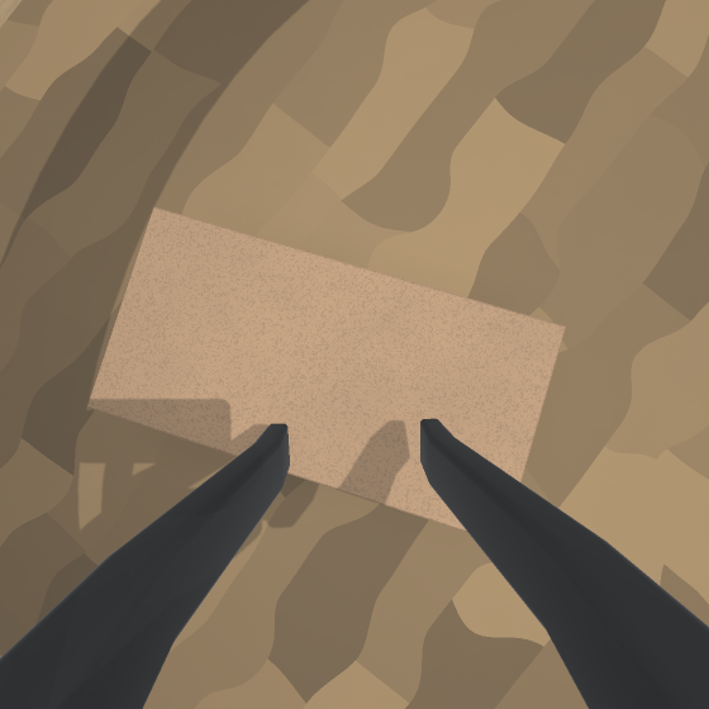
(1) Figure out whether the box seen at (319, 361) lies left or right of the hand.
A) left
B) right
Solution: A
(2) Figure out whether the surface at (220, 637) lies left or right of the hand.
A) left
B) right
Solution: A
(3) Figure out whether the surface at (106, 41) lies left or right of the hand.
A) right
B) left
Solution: B
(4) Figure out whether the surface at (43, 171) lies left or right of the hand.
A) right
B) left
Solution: B
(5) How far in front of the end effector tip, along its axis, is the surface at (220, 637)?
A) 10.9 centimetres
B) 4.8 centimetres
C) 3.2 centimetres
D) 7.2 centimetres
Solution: D
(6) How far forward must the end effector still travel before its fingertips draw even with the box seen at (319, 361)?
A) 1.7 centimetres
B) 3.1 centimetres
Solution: B
